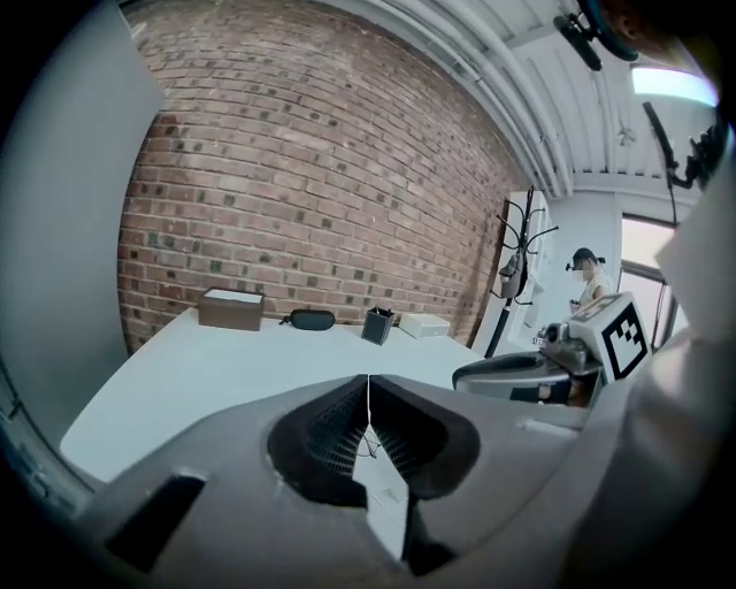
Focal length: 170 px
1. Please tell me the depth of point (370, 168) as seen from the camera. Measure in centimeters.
The image puts point (370, 168) at a depth of 65.1 cm.
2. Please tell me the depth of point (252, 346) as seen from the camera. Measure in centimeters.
The image puts point (252, 346) at a depth of 41.9 cm.
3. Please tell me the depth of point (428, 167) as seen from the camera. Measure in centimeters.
The image puts point (428, 167) at a depth of 77.4 cm.
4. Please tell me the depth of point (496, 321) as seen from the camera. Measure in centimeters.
The image puts point (496, 321) at a depth of 116.7 cm.
